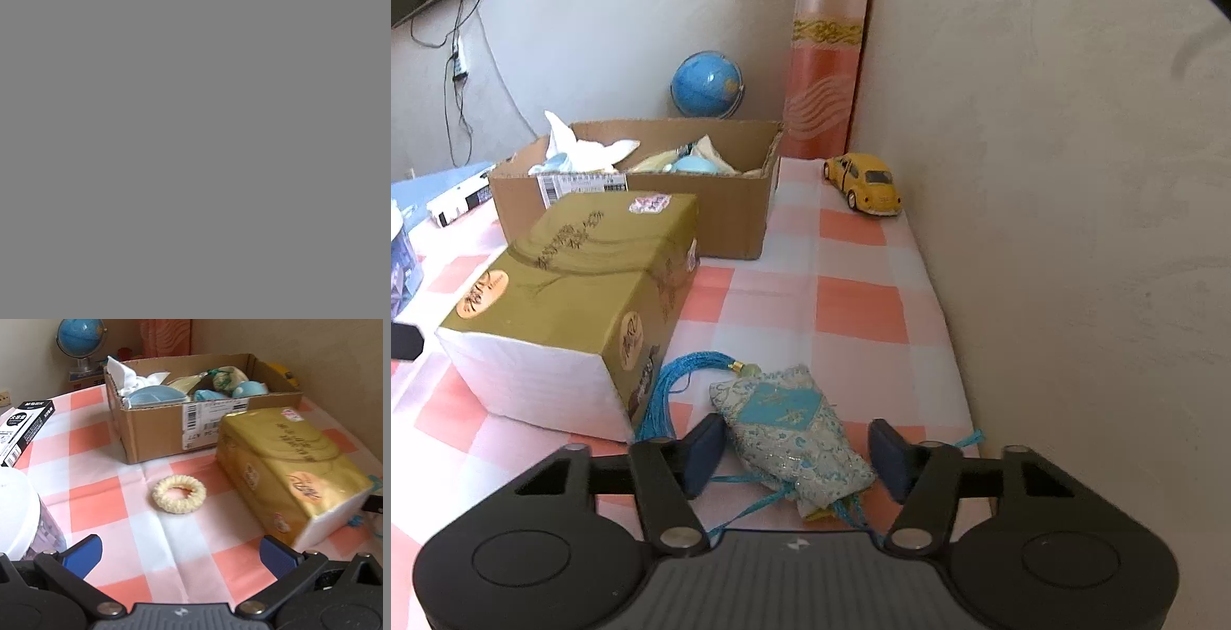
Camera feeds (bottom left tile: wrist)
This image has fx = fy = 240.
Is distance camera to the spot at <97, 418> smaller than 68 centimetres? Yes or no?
yes
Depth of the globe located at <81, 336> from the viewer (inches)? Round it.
about 31 inches
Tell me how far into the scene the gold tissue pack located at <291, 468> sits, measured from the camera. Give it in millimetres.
about 176 millimetres
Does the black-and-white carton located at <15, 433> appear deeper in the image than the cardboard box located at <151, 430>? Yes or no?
yes
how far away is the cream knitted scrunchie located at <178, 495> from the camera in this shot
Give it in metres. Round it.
about 0.23 metres
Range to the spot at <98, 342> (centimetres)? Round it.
about 86 centimetres
